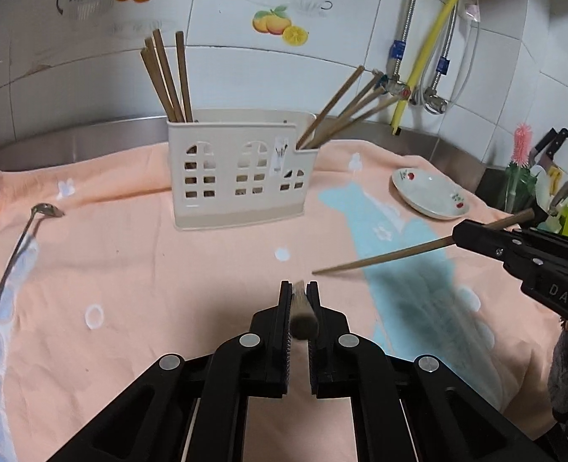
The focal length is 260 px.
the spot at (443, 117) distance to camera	56.7 centimeters
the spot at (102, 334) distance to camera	18.8 centimeters
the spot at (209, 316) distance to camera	23.5 centimeters
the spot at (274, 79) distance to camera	38.2 centimeters
